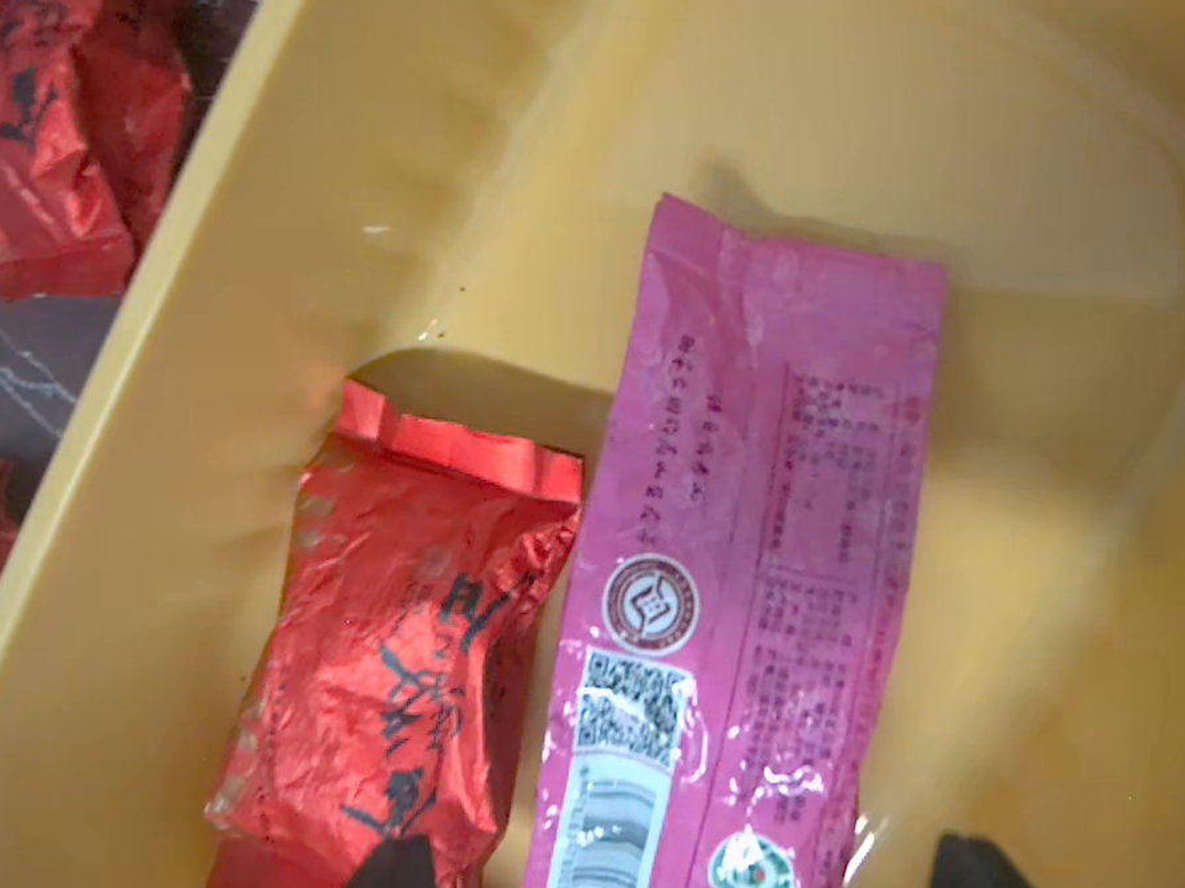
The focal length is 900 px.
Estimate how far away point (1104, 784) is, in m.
0.133
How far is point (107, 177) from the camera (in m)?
0.172
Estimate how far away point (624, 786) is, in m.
0.147
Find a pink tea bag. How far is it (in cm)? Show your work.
Position in the image: (732, 614)
Edge pixels: (565, 602), (887, 671)
Span in pixels = √((887 - 565)² + (671 - 602)²) = 329 px
True span ≈ 5.3 cm
Depth = focal length · true span / span in pixels = 900 · 5.3 / 329 = 14.5 cm
